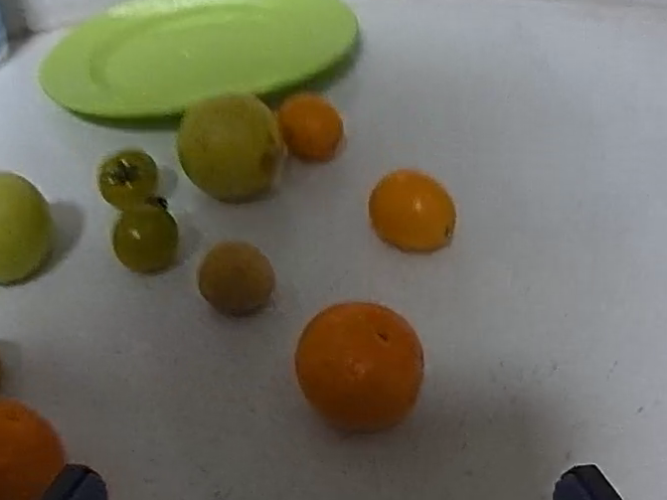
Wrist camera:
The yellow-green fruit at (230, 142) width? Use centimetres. ~4.8 cm
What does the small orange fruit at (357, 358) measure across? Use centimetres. ~4.0 cm
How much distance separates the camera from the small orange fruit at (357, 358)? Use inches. ~7.3 in
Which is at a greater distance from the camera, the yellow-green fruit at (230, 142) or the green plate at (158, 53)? the green plate
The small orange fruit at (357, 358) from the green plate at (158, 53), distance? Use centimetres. ~32.4 cm
